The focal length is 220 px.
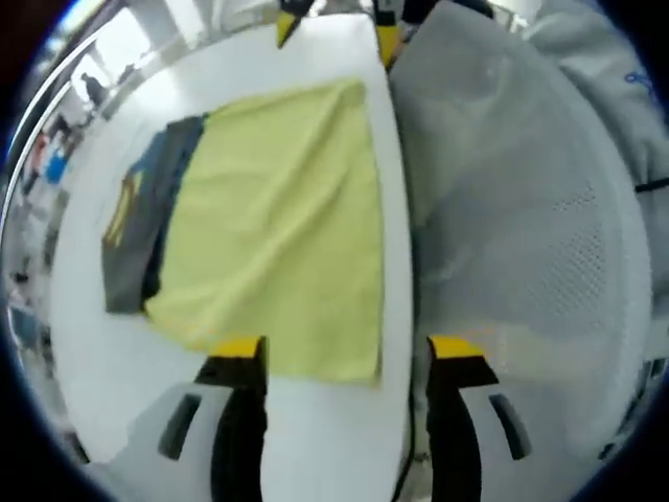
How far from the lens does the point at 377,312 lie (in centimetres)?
16.4

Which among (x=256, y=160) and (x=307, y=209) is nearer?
(x=307, y=209)

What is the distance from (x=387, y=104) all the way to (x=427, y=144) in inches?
3.19

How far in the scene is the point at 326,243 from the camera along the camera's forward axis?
0.183 m

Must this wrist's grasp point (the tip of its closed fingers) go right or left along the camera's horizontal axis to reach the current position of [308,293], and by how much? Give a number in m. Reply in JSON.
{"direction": "left", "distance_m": 0.024}

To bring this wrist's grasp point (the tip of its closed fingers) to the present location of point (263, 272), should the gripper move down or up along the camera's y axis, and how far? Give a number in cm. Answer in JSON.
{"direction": "up", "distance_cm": 2.8}

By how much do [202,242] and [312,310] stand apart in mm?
133

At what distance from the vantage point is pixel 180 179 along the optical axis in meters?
0.224

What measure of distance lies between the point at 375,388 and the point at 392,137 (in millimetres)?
242

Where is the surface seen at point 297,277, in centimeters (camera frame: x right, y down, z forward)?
(-3.7, 2.6, 17.5)

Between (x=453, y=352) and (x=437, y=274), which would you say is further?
(x=437, y=274)

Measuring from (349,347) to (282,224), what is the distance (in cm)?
11.7

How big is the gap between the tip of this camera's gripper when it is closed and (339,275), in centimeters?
5.7

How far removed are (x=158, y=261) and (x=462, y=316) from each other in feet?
1.013

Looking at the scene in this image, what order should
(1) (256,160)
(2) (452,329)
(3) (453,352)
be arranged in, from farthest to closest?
(1) (256,160), (2) (452,329), (3) (453,352)

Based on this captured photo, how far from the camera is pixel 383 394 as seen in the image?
0.474 feet

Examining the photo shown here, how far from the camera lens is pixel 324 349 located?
6.19 inches

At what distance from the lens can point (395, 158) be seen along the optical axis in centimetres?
20.9

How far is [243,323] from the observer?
0.530 feet

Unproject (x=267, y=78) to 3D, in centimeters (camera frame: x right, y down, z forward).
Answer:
(-13.0, -28.4, 28.5)

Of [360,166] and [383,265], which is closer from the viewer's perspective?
[383,265]

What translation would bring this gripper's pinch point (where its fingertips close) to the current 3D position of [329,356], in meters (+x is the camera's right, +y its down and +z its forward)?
(-0.008, 0.034, 0.031)

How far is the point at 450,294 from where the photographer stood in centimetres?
16.4

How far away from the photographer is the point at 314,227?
187 millimetres

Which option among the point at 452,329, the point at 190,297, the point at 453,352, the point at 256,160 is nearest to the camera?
the point at 453,352

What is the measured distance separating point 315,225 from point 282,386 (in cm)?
13.9

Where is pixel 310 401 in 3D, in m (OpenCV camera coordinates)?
(-0.026, 0.125, 0.146)
